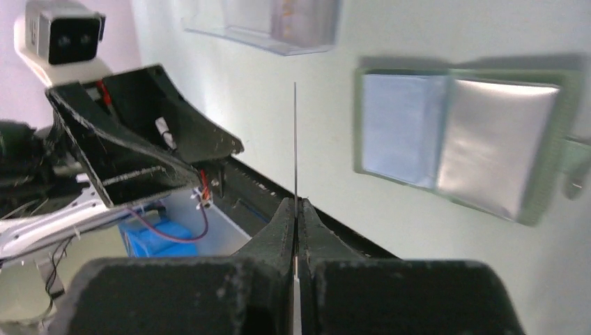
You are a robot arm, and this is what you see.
Input: From the camera, how far is the spot at pixel (286, 192) (meters)? Return JSON.
Output: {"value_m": 0.422}
Input: Say how far the spot at pixel (322, 97) is from the spot at pixel (396, 132). In meters, please. Return JSON.
Output: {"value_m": 0.096}
Input: Taking the spot at pixel (322, 97) as the reference, how far behind it is the spot at pixel (136, 246) in depth (meters)? Return JSON.
Output: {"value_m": 0.453}
Input: Work out how far the spot at pixel (570, 54) is from the spot at pixel (286, 192). In meters, please. Return JSON.
Output: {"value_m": 0.320}
Input: The spot at pixel (256, 203) and the spot at pixel (442, 167): distance (meters)? Return JSON.
Output: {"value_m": 0.310}
Input: What's the distance to the spot at pixel (396, 132) from the camera position (meters)? Return JSON.
Output: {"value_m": 0.263}
Input: I want the one farther from the camera, the spot at pixel (570, 54) or the spot at pixel (442, 167). Return JSON.
Output: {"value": "spot at pixel (442, 167)"}
Input: Camera-to-spot at pixel (256, 203) range (meters)? Return JSON.
Output: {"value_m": 0.487}
